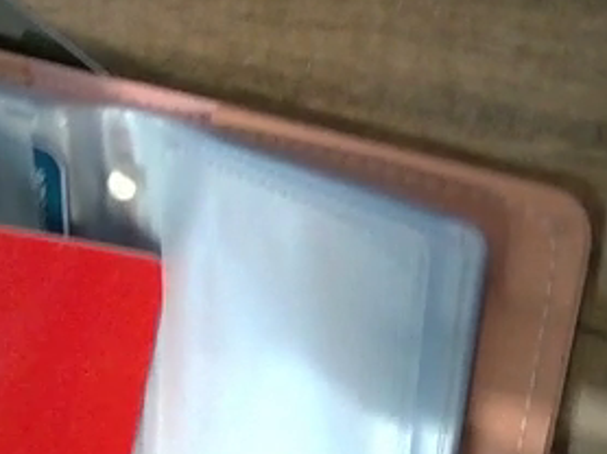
(1) Work out how far the surface at 317,437 is from the camera's viewpoint.
1) 22.9 centimeters
2) 3.4 centimeters
3) 12.1 centimeters
4) 6.4 centimeters
Solution: 3) 12.1 centimeters
(2) What depth would a depth sensor at the camera report for the surface at 57,217?
1) 37.9 centimeters
2) 14.2 centimeters
3) 23.2 centimeters
4) 62.1 centimeters
Solution: 2) 14.2 centimeters
(3) Between the surface at 267,66 and the surface at 522,101, what's closest to the camera?
1) the surface at 522,101
2) the surface at 267,66
Solution: 1) the surface at 522,101
(4) Give the depth of the surface at 132,437 relative to the camera.
1) 15.8 centimeters
2) 30.0 centimeters
Solution: 1) 15.8 centimeters
(5) In this image, which is closer: the surface at 322,190 or the surface at 86,254?
1) the surface at 86,254
2) the surface at 322,190
Solution: 2) the surface at 322,190
